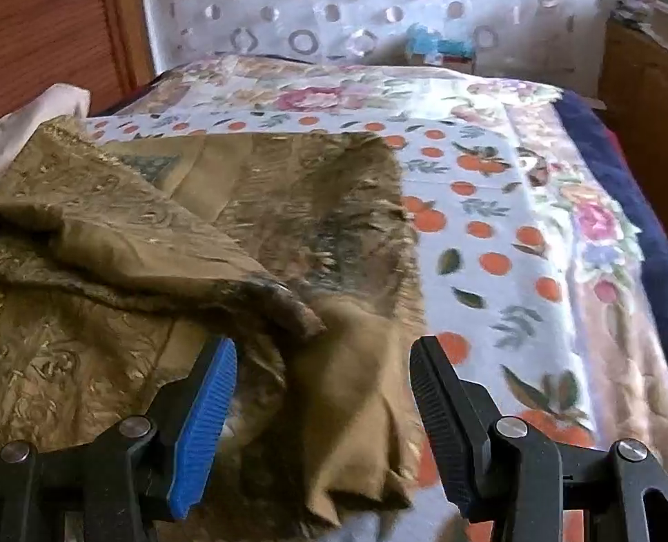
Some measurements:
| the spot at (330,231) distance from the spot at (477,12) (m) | 1.97 |
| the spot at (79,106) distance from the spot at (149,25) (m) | 1.93 |
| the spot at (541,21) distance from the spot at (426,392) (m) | 2.17 |
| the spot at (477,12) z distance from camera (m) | 1.68 |
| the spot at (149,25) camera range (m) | 1.93 |
